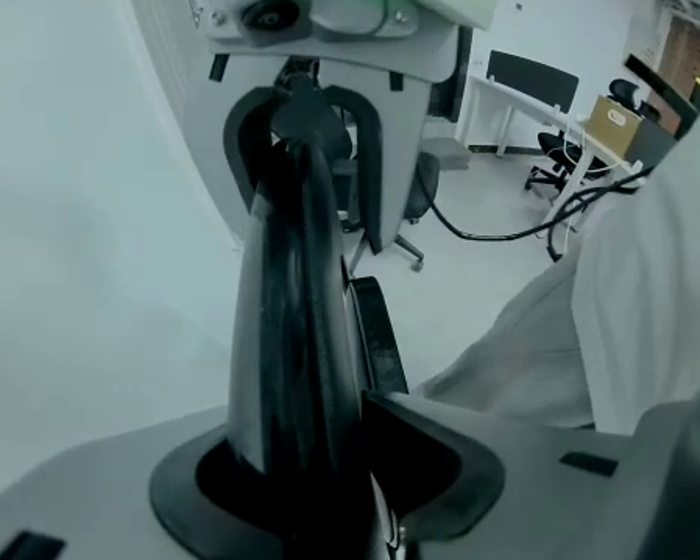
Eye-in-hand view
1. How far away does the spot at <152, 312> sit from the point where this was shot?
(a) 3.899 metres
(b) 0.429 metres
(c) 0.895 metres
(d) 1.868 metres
b
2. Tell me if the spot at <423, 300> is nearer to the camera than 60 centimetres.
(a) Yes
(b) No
b
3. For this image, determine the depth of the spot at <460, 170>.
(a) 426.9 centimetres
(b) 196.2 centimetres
b
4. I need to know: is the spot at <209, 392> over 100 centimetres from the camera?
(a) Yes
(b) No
b
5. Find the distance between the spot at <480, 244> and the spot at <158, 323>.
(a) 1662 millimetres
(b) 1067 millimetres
a
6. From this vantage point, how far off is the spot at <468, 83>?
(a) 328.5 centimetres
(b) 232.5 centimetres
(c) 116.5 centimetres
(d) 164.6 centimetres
d
